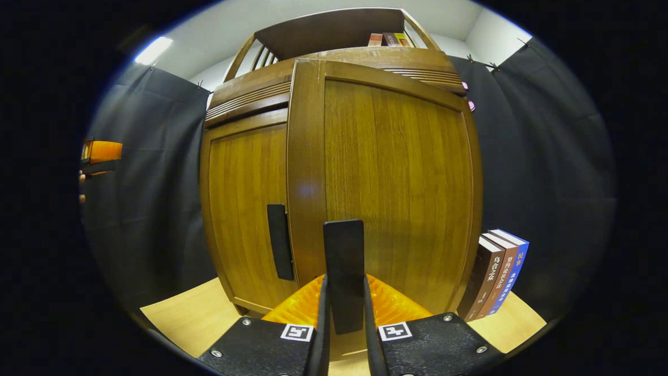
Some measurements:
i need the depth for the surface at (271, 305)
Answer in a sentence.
The surface at (271, 305) has a depth from the camera of 335 mm.
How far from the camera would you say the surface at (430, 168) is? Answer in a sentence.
In this image, the depth of the surface at (430, 168) is roughly 202 mm.
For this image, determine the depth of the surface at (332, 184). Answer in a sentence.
The surface at (332, 184) lies at roughly 171 mm from the camera.
